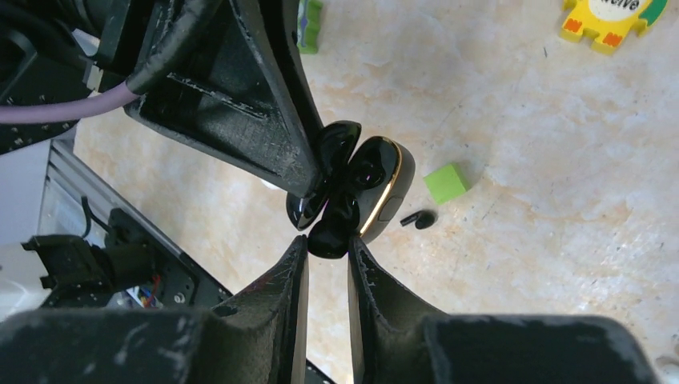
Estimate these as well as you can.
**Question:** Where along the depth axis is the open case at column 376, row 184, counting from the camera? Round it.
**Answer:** Roughly 15cm.

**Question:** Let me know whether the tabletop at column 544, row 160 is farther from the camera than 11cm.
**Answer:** Yes.

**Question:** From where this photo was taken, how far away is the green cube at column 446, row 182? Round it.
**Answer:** Roughly 27cm.

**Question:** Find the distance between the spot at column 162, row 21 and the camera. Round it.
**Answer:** Roughly 13cm.

